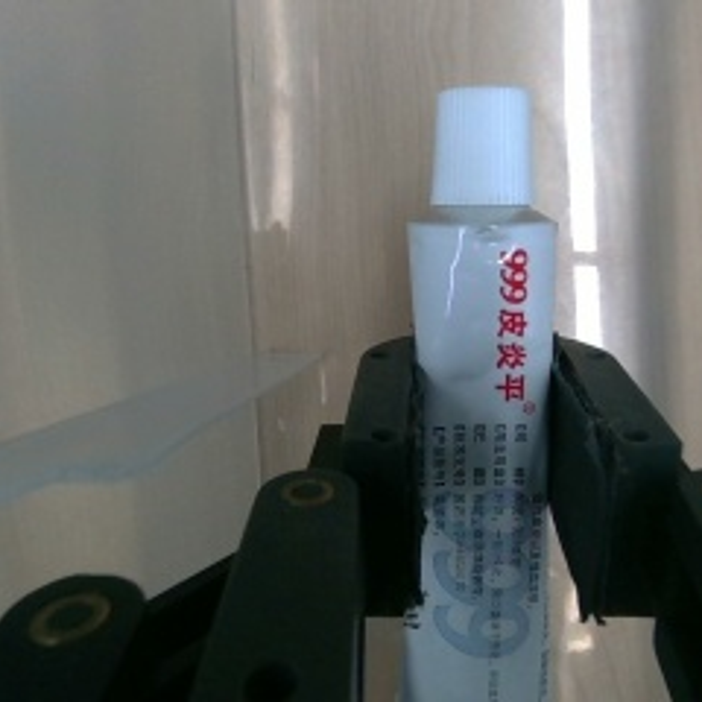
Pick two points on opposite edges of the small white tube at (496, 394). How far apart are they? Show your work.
Actual size ≈ 1.8 cm
Endpoints: (426, 394), (546, 395)
Size in pixels = √((546 − 426)² + (395 − 394)²) = 120 px
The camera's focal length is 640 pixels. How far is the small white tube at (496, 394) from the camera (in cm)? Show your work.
Distance from the camera = focal length × actual size ÷ size in pixels = 640 × 1.8 ÷ 120 = 9.6 cm
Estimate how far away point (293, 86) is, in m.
0.134
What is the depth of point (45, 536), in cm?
14.7
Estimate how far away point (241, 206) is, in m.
0.137
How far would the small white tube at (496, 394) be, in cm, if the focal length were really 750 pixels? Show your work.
Distance from the camera = focal length × actual size ÷ size in pixels = 750 × 1.8 ÷ 120 = 11.2 cm
